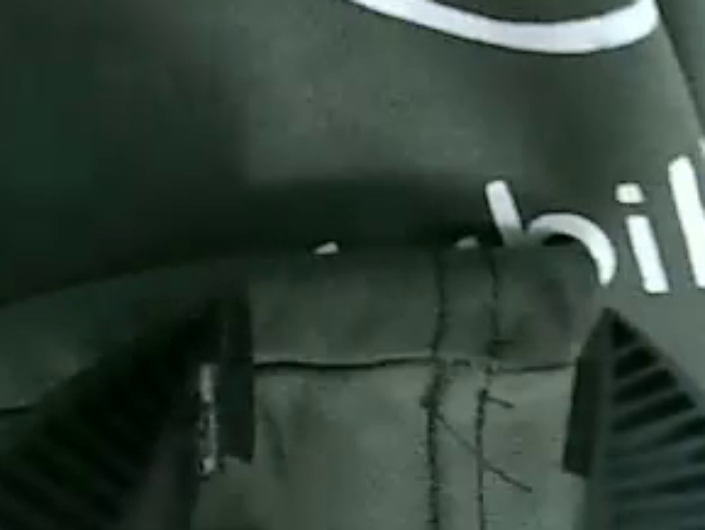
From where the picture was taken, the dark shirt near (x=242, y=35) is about 125 mm away.
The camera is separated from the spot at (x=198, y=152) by 131 mm.
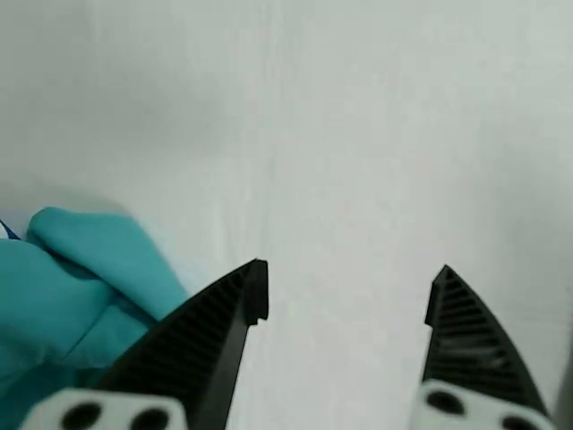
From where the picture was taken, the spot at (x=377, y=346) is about 244 mm away.
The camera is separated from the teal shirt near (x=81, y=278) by 202 mm.
